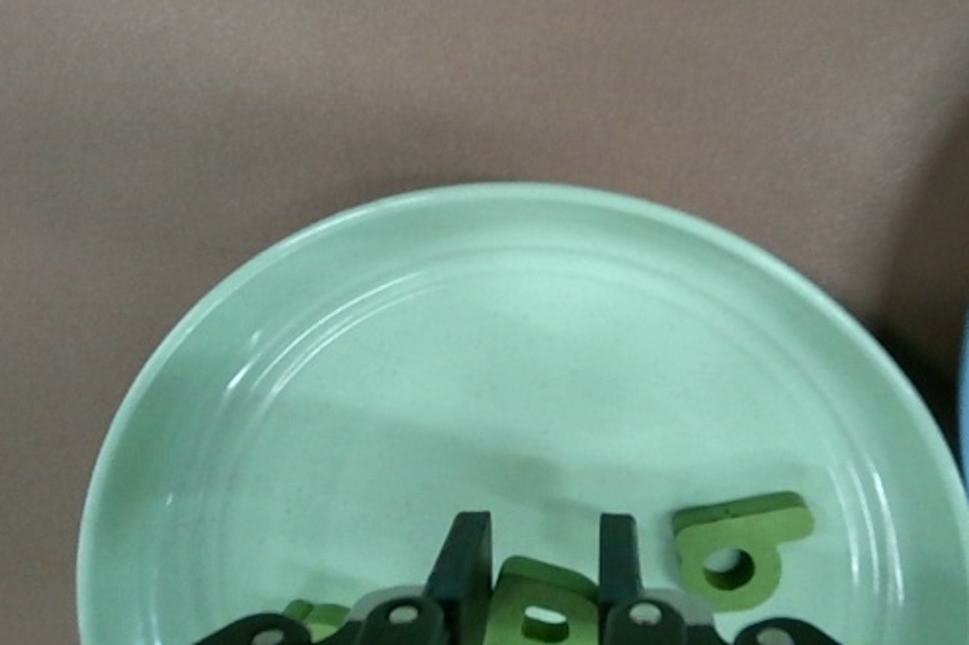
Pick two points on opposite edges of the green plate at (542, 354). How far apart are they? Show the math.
Actual size ≈ 17.5 cm
Edges: (113, 429), (952, 462)
Size in the image = √((952 - 113)² + (462 - 429)²) = 840 px
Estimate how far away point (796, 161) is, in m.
0.171
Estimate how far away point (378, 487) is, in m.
0.185
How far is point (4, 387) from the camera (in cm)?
19.1
